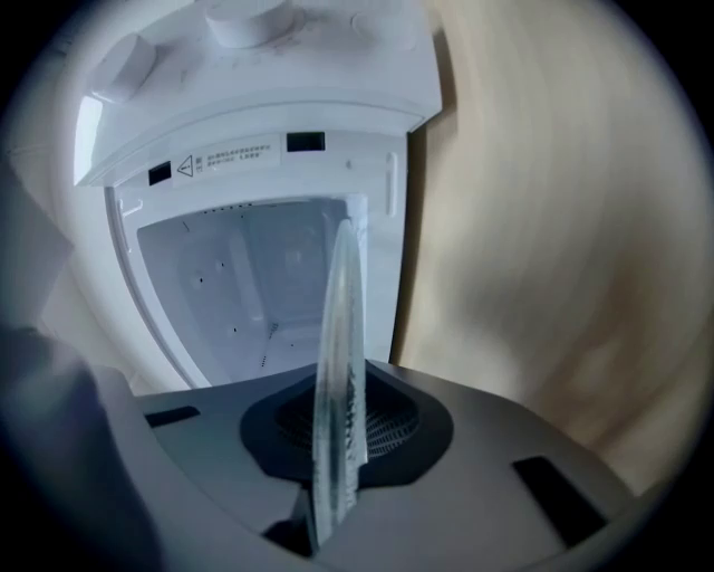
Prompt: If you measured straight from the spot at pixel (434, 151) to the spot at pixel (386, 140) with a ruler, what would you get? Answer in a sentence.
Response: The spot at pixel (434, 151) and the spot at pixel (386, 140) sit about 3.5 cm from each other.

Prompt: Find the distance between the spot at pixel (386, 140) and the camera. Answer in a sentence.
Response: The spot at pixel (386, 140) has a depth from the camera of 8.7 cm.

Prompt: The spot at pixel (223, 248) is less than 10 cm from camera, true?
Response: Nope.

